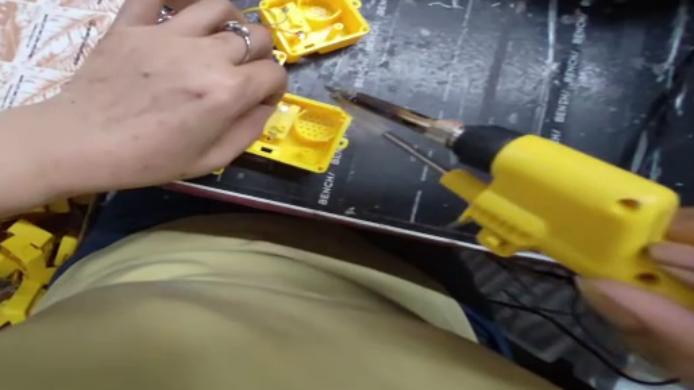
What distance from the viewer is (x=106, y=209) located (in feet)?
1.34

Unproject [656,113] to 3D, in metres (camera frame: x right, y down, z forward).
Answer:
(0.148, -0.060, 0.288)

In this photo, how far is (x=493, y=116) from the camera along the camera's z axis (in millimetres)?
267

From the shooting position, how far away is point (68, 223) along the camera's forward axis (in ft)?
1.44

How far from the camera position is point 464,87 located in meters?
0.26

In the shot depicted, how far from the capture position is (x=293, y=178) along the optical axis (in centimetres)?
24.4

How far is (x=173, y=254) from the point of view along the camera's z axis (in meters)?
0.29

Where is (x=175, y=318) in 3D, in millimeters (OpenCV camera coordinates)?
(-73, 72, 192)

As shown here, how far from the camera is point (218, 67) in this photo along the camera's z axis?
13.9cm

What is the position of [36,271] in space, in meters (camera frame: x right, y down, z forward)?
(-0.305, 0.115, 0.395)

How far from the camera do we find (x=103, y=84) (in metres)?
0.13

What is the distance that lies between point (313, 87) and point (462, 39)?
0.09 m

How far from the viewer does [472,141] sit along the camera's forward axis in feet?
0.52
